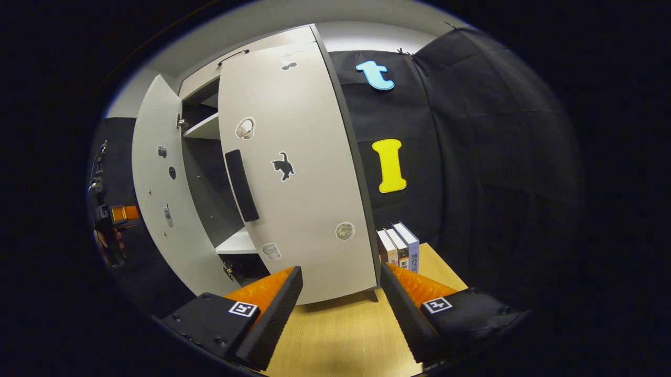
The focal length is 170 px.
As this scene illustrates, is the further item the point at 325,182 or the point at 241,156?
the point at 325,182

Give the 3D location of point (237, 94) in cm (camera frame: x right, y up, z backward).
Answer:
(-21.8, 24.7, -25.8)

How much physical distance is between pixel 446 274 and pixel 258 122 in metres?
0.802

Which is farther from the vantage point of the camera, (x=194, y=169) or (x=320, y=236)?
(x=194, y=169)

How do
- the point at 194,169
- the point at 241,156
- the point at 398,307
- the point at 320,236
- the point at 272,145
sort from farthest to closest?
the point at 194,169, the point at 320,236, the point at 272,145, the point at 241,156, the point at 398,307

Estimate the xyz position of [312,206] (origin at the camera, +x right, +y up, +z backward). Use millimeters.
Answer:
(-48, -31, -331)

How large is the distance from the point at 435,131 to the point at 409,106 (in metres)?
0.231

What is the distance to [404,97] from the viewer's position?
0.738 m

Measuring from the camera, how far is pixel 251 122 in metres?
0.278

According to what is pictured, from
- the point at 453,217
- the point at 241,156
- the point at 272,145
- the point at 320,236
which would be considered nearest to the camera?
the point at 241,156

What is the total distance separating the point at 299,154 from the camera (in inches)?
12.16

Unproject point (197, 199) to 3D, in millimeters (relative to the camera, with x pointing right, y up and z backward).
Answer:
(-447, -26, -402)

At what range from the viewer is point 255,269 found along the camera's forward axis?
56.0cm

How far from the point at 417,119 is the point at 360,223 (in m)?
0.793

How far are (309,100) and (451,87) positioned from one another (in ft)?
2.698

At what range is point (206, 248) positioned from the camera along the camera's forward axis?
14.72 inches

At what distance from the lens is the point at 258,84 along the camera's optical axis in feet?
0.865

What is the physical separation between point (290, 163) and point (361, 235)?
0.770ft

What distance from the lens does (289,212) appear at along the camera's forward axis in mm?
324

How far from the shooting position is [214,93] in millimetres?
384

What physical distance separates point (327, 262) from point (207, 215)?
43.1 centimetres

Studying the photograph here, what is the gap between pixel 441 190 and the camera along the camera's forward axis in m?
0.887

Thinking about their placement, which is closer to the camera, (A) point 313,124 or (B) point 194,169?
(A) point 313,124
